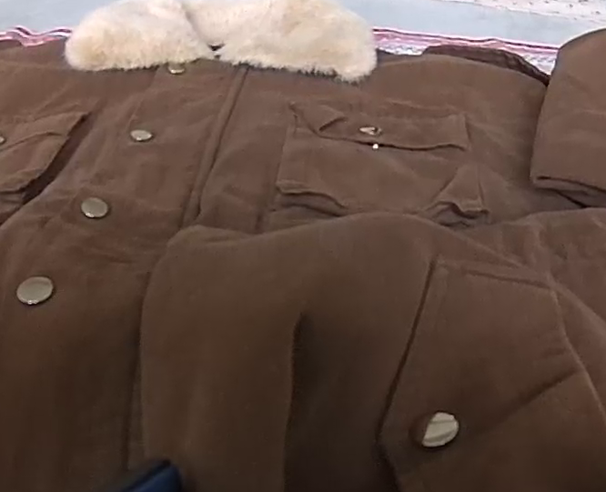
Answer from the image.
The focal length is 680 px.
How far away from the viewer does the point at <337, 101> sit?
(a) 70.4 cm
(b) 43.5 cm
(b) 43.5 cm
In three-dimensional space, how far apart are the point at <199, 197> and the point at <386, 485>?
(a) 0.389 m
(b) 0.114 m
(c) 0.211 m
(c) 0.211 m
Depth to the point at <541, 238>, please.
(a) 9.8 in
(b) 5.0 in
(a) 9.8 in
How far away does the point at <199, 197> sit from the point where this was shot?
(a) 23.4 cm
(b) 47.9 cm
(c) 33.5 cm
(c) 33.5 cm
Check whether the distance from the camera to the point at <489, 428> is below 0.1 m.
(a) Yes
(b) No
(b) No
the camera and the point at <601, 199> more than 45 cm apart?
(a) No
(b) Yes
(a) No
